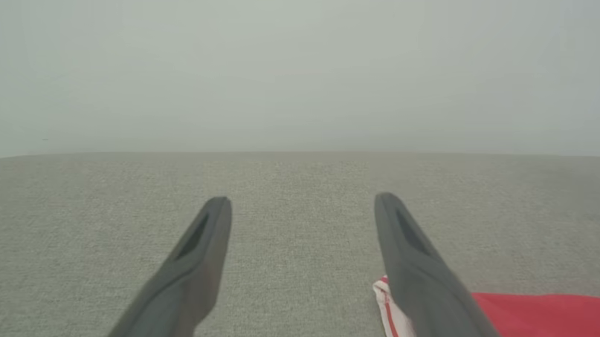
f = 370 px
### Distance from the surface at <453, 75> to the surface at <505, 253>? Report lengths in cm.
~39.7 cm

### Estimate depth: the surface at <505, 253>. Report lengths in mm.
~295 mm

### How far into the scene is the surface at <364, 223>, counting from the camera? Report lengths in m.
~0.327 m

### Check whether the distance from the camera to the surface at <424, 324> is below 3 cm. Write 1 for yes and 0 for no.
0

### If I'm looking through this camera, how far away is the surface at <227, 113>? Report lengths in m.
~0.621 m

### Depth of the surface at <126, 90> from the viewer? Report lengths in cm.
~59.7 cm

